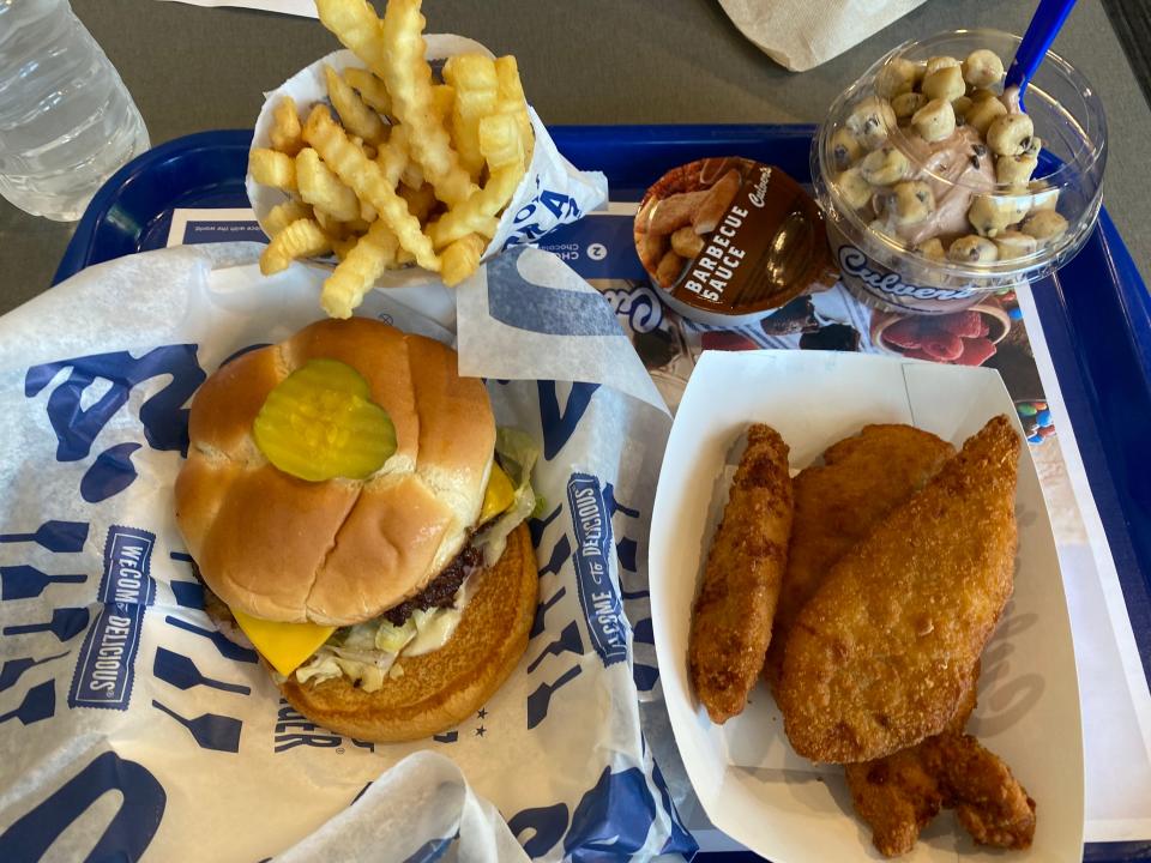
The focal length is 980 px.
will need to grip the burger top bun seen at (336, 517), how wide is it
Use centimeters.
10.5
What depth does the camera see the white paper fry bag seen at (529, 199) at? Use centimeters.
31.9
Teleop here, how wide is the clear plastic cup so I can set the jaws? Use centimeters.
9.6
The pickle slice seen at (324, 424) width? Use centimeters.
4.2
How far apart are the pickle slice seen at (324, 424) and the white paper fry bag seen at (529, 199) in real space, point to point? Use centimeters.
9.8
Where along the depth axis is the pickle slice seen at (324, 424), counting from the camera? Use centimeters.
29.8
